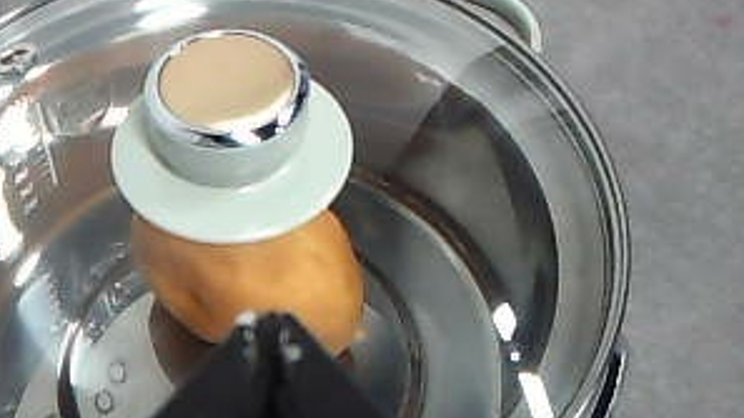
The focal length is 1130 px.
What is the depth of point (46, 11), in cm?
41.4
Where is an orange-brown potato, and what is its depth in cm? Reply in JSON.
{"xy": [304, 271], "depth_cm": 36.9}
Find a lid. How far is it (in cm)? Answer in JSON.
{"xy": [8, 346], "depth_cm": 40.7}
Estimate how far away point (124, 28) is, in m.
0.422
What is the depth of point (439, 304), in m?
0.438
